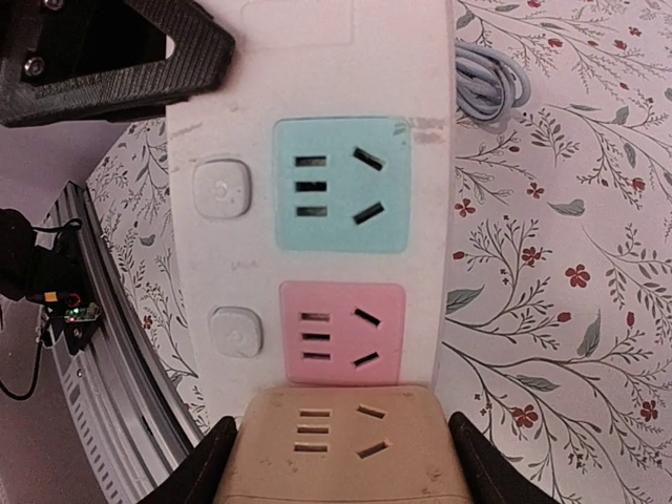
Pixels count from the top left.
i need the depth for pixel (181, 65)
7.5 cm
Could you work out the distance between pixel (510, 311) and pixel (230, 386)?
17.7 cm
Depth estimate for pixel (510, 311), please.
20.8 cm
